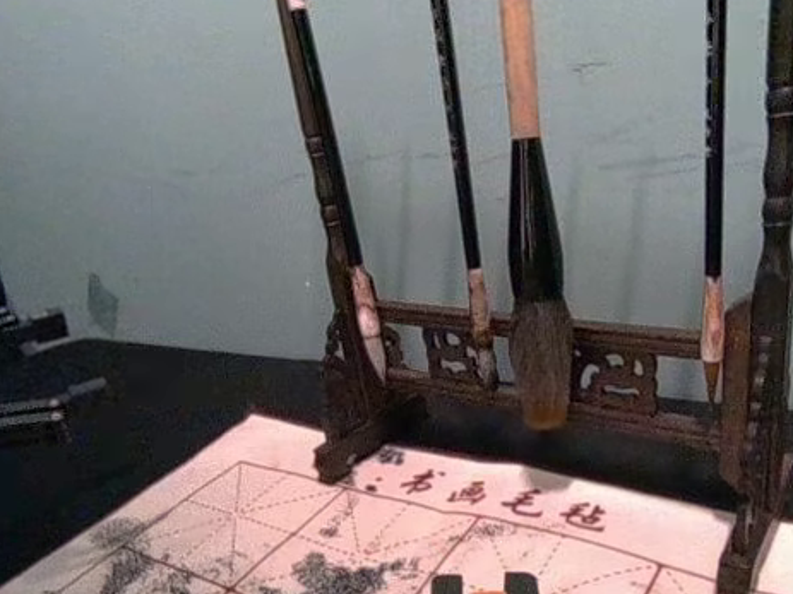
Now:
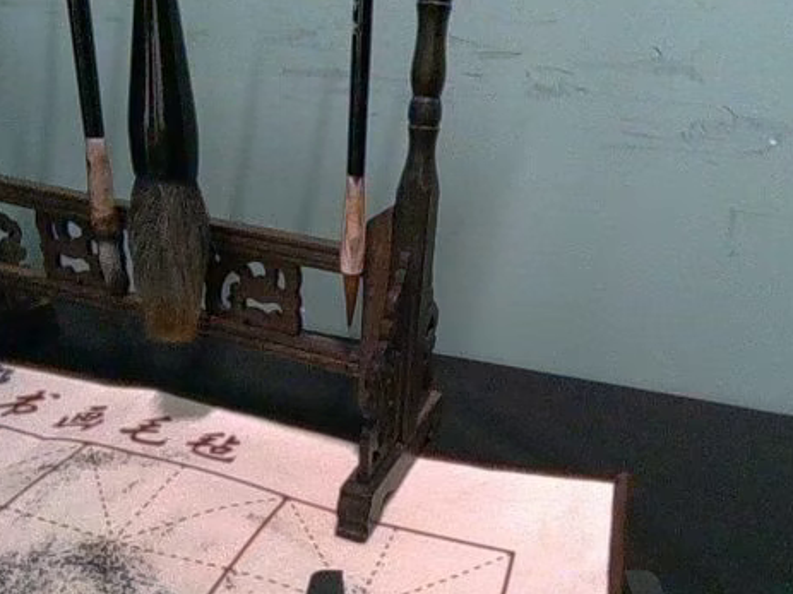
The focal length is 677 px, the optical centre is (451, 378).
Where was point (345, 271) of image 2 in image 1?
[706, 359]
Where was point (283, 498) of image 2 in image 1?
[658, 566]
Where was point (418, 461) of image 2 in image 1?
[782, 526]
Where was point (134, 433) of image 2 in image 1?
[514, 506]
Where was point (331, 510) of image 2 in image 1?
[706, 578]
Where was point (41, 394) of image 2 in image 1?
[431, 473]
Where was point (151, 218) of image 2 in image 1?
[531, 331]
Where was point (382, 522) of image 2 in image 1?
[760, 591]
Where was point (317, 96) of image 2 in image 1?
[634, 184]
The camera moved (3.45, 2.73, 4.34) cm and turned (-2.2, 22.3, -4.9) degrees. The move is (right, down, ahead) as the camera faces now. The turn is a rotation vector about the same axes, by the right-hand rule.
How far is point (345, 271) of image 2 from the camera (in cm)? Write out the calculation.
Match in image 1: (706, 359)
Lens distortion: small
With the camera's turn undone = (706, 359) rotated by (2.2, -22.3, 4.9) degrees = (434, 344)
Parallax in x = 434 - 345 = 89 px
Pixels from centre = 434 - 451 = -17 px
Depth = (focal length * move right - pixels from centre * move ahead) / parallax = (677 * 3.45 - (-17) * 4.34) / 89 = (2335.65 - (-73.78)) / 89 = 2409.43 / 89 = 27.1 cm
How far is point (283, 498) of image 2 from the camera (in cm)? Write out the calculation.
Match in image 1: (658, 566)
Lens distortion: small
With the camera's turn undone = (658, 566) rotated by (2.2, -22.3, 4.9) degrees = (373, 537)
Parallax in x = 373 - 283 = 90 px
Pixels from centre = 373 - 451 = -78 px
Depth = (focal length * move right - pixels from centre * move ahead) / parallax = (677 * 3.45 - (-78) * 4.34) / 90 = (2335.65 - (-338.52)) / 90 = 2674.17 / 90 = 29.7 cm
